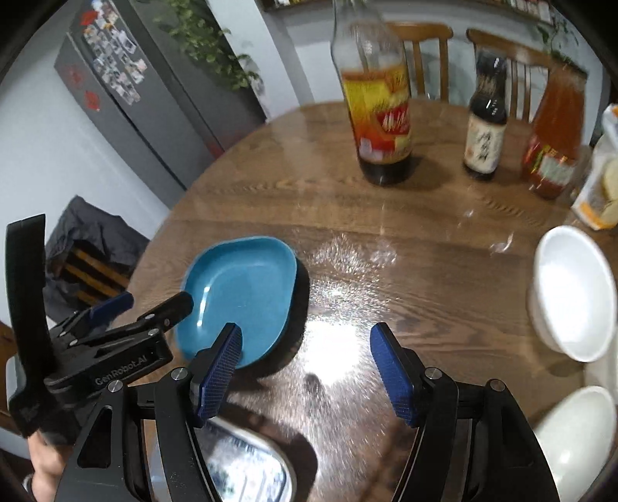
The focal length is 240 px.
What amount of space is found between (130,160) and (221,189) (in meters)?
1.445

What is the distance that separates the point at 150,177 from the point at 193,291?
1.548 meters

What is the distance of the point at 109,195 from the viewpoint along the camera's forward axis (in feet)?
3.915

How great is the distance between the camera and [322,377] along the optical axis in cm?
17.6

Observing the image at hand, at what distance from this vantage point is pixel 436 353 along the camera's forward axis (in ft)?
0.514

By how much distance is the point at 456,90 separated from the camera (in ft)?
2.513

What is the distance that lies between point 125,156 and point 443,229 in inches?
69.11

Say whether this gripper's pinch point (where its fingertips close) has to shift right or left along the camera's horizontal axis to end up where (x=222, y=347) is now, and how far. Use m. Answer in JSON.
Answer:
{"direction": "left", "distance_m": 0.038}

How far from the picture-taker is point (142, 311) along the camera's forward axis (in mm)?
277

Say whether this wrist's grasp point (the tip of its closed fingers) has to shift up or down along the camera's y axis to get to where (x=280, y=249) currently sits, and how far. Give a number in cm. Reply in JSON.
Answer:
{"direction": "up", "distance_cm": 5.0}

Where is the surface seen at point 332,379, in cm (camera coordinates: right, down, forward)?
(2.0, 9.2, 17.3)

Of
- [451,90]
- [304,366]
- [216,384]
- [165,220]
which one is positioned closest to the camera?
[216,384]

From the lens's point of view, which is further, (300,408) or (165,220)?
(165,220)

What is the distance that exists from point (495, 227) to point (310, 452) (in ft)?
0.891

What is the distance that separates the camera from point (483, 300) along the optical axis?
0.531 ft

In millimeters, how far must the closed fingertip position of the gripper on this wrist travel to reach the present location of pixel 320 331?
71

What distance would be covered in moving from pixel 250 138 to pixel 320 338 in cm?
40.4

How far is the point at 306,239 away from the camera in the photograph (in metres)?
0.249

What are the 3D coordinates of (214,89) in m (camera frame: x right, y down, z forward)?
(-0.438, -0.831, 0.846)

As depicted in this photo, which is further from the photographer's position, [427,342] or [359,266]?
[359,266]

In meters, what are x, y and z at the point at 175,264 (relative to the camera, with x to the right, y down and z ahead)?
(-0.185, 0.001, 0.300)

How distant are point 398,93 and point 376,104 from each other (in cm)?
2.5

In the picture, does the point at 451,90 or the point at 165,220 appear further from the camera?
the point at 451,90

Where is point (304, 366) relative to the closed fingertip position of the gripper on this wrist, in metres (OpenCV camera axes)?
(-0.003, 0.048, 0.055)

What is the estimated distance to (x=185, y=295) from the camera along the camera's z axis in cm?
16.3

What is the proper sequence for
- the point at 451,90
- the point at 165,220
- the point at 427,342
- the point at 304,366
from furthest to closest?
the point at 451,90 > the point at 165,220 > the point at 304,366 > the point at 427,342

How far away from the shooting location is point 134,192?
1371 mm
